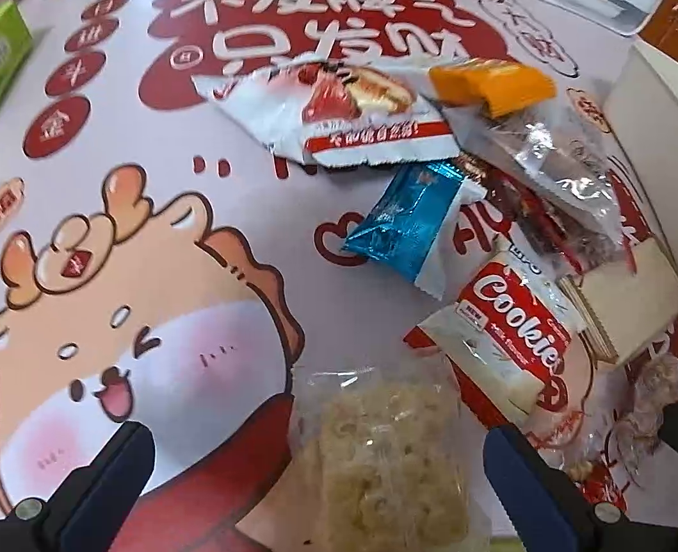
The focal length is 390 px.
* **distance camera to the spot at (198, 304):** 0.168 m
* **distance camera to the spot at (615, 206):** 0.163 m
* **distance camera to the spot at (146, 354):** 0.155 m
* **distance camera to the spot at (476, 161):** 0.207 m
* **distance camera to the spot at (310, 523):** 0.135 m
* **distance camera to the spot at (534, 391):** 0.158 m
